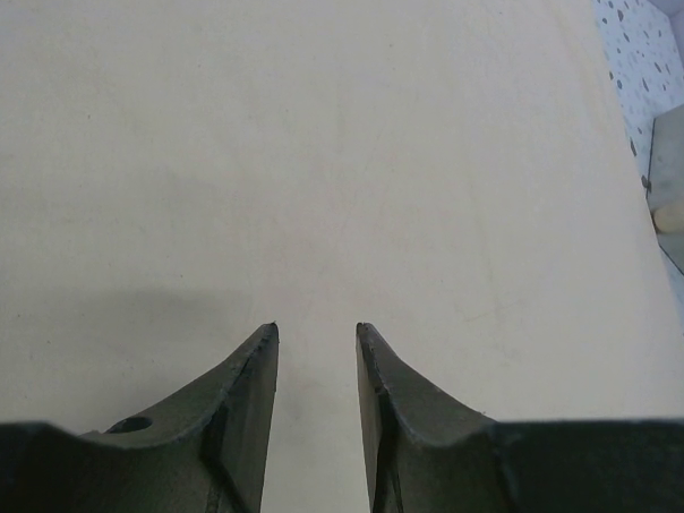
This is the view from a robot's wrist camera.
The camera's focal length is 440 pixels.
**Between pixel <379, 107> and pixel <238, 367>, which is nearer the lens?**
Pixel <238, 367> is the nearer one.

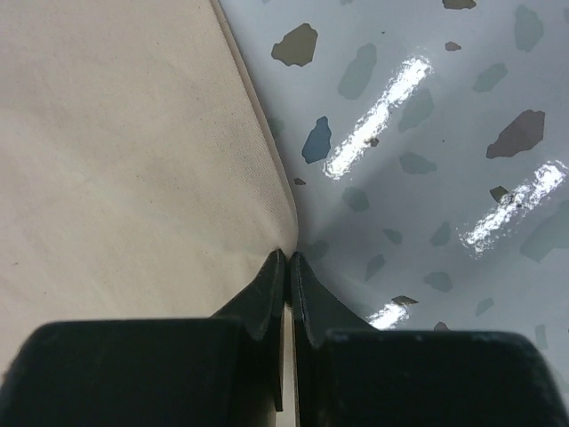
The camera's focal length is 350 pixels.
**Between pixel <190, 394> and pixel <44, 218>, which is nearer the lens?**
Pixel <190, 394> is the nearer one.

